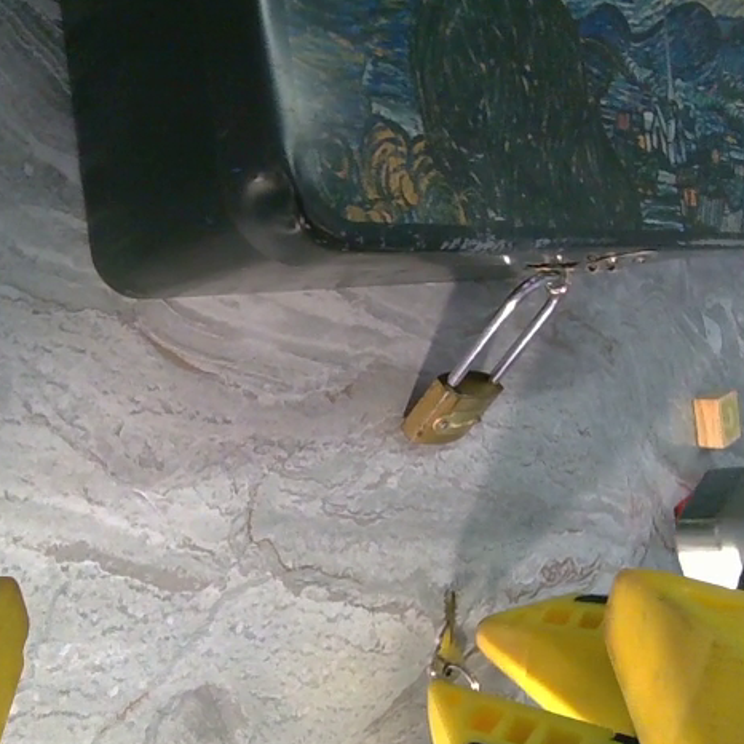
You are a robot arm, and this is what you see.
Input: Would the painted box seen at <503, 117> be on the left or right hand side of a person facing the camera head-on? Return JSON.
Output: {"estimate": "left"}
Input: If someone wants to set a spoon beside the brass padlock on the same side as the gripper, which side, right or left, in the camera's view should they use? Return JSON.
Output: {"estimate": "left"}
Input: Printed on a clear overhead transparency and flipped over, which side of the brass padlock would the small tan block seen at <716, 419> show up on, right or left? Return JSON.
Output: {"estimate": "left"}
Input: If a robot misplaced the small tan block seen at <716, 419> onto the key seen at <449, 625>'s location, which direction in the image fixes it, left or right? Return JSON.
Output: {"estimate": "right"}
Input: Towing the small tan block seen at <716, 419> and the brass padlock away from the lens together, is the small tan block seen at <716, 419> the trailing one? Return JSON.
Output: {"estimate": "no"}
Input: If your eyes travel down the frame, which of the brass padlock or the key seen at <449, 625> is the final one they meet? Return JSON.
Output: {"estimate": "the key"}
